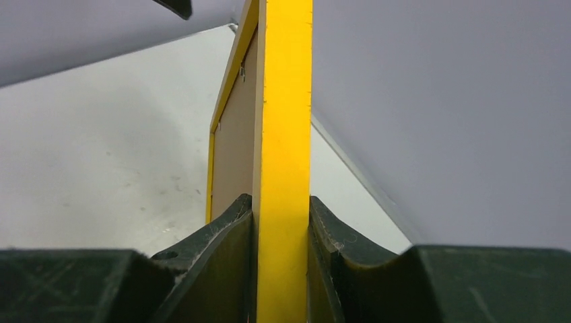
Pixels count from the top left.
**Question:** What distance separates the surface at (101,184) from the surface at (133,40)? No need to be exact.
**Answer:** 397 mm

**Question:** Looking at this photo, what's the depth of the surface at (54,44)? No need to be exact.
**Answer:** 622 mm

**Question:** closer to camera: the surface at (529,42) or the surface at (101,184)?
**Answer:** the surface at (529,42)

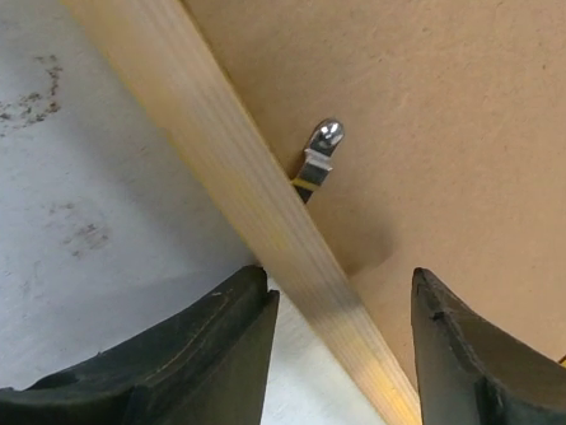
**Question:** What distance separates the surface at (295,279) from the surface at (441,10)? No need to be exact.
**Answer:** 78 mm

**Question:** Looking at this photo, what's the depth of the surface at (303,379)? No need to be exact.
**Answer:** 188 mm

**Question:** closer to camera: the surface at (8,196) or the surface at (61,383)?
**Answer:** the surface at (61,383)

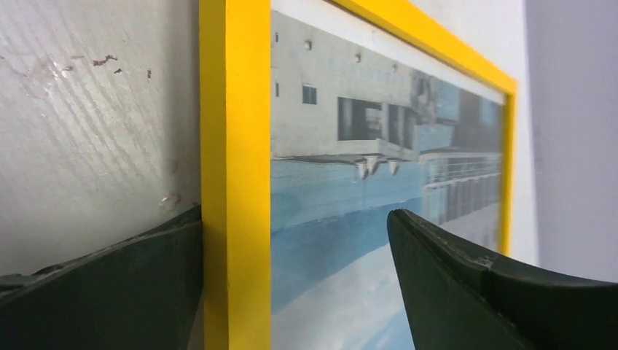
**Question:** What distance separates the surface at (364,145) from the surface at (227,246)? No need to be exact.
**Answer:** 120 mm

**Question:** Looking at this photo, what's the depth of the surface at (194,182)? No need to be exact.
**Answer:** 147 mm

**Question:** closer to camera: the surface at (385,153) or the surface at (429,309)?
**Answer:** the surface at (429,309)

